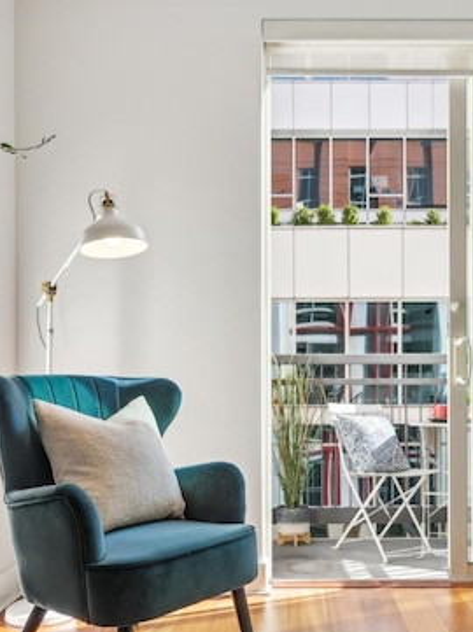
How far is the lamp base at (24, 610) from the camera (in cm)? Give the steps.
Endpoints: (5, 623), (72, 618)
Real span ≈ 25.3 cm
Apparent span = √((72 - 5)² + (623 - 618)²) = 67 px
Focal length ≈ 750 px
Depth = focal length · real span / apparent span = 750 · 25.3 / 67 = 283.2 cm
